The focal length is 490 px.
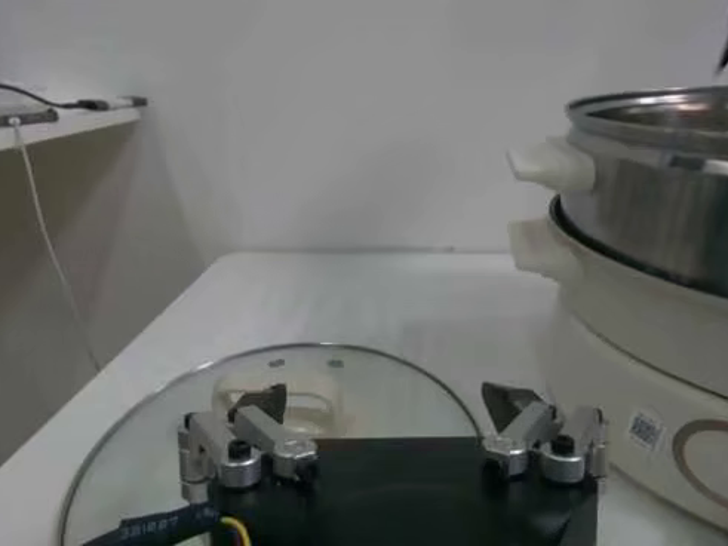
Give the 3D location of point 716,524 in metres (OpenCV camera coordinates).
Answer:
(0.194, 0.138, 0.265)

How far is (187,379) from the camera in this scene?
439 millimetres

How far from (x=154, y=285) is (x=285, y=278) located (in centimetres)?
27.9

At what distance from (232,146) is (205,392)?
1.231 feet

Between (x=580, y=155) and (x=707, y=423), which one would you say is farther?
(x=580, y=155)

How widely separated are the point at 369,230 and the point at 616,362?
0.433 metres

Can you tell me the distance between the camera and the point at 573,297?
0.322 meters

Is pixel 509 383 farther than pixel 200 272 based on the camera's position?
No

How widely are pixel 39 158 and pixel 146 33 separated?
0.263 metres

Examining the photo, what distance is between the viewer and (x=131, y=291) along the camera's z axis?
0.787m

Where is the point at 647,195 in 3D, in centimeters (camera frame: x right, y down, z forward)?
(14.4, -3.9, 24.7)

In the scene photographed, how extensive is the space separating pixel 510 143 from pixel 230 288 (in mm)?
393

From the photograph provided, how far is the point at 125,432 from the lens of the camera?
0.378 meters

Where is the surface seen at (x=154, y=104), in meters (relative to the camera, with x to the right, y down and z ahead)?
(-0.286, -0.230, 0.663)

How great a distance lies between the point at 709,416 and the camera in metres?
0.251

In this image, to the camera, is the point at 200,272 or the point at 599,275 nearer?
the point at 599,275

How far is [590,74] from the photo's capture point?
0.565 m

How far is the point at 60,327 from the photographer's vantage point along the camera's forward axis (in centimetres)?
82.3

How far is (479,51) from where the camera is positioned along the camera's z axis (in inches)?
22.63

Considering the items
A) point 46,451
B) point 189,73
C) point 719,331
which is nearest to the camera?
point 719,331

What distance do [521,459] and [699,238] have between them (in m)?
0.149

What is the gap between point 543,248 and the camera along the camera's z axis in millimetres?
325

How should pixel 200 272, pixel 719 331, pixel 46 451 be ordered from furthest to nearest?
pixel 200 272
pixel 46 451
pixel 719 331
